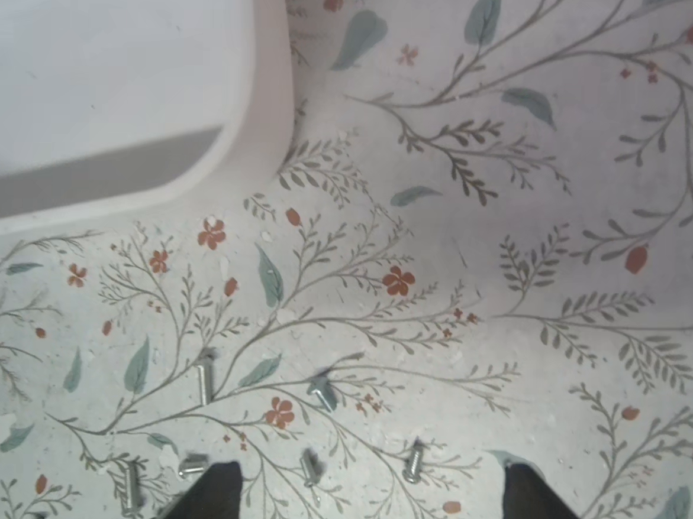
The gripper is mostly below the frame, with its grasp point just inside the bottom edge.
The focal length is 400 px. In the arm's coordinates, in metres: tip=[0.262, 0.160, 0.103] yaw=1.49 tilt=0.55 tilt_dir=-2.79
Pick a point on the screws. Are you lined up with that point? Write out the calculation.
Screws: at (202, 382)
Going straight down, the gripper lands at: (422, 384)
Gap right in the image ≈ -0.114 m
Gap up in the image ≈ -0.005 m
Image right, in the arm's axes = (cos(yaw), sin(yaw)) = (cos(1.49), sin(1.49)) = (0.081, 0.997)
Image up, in the arm's axes = (-sin(yaw), cos(yaw)) = (-0.997, 0.081)
Move = gap right * image right + gap up * image up = -0.114 * (0.081, 0.997) + (-0.005) * (-0.997, 0.081) = (-0.004, -0.114) m
Target = tip + move = (0.262, 0.160) + (-0.004, -0.114) = (0.258, 0.046) m
Distance to move = sqrt((-0.004)^2 + (-0.114)^2) = 0.114 m
Lined up (within 0.02 m)? 0.114 >= 0.02, so no
